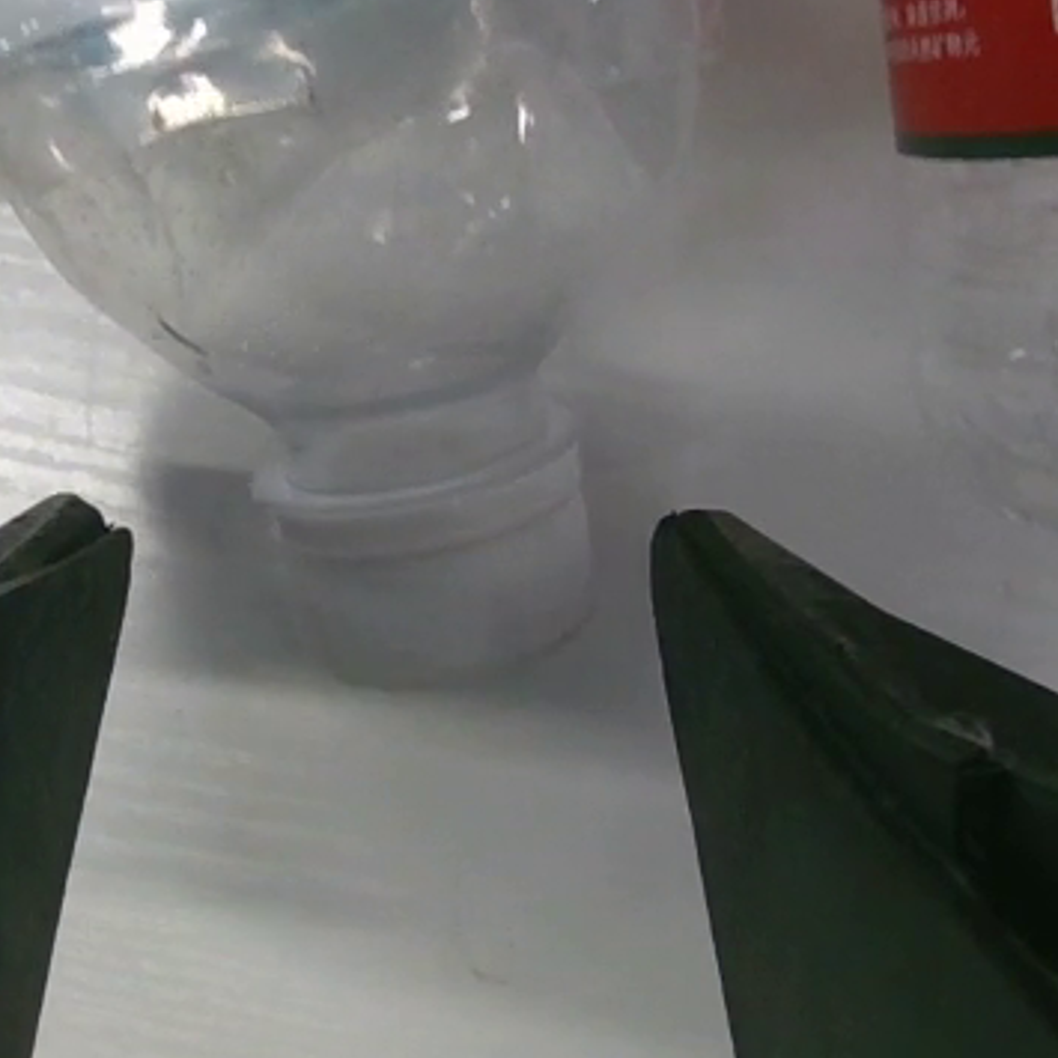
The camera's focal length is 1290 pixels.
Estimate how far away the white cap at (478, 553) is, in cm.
12.2
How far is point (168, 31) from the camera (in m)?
0.09
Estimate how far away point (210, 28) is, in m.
0.09
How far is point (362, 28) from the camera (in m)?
0.09
